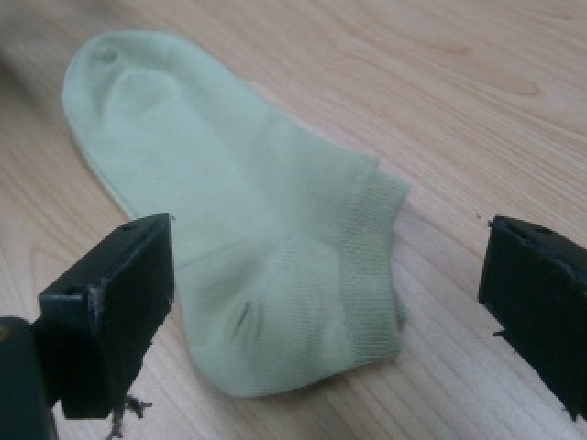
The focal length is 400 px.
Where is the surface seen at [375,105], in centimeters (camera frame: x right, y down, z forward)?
(4.0, -5.6, 19.6)

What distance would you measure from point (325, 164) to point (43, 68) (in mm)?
177

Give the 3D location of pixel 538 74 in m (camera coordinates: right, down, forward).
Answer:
(0.124, -0.074, 0.203)

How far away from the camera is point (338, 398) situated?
13.2 cm

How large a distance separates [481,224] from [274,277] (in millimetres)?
87

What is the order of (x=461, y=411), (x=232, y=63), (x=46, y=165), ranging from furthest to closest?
1. (x=232, y=63)
2. (x=46, y=165)
3. (x=461, y=411)

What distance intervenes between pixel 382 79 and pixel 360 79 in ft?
0.04

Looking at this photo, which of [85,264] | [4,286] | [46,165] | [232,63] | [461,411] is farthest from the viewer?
[232,63]

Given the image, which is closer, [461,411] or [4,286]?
[461,411]

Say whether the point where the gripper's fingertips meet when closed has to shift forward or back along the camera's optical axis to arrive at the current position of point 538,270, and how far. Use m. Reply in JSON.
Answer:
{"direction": "back", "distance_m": 0.035}

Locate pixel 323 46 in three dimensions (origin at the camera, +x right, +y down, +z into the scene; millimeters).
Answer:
(17, -95, 219)

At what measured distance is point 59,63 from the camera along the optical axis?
0.22 m

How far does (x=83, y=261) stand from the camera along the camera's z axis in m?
0.07

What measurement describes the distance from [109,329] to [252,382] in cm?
7.4

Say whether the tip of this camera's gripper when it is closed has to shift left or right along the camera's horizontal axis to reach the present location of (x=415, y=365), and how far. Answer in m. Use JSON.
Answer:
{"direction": "right", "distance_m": 0.035}

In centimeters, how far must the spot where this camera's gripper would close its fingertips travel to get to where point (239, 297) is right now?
4.9

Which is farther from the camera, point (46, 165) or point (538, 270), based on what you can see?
point (46, 165)

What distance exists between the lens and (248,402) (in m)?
0.13

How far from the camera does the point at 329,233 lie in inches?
5.85

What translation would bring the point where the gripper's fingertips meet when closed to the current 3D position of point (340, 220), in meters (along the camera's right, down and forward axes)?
(0.010, -0.008, 0.035)

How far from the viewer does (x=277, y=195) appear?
162mm

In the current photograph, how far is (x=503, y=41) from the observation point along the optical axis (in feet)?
0.71

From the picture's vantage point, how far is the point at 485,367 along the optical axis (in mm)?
136

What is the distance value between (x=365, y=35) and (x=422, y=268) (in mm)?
139

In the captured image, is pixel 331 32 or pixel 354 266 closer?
pixel 354 266

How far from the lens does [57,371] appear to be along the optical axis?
65 millimetres

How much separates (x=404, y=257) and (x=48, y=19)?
25.4 centimetres
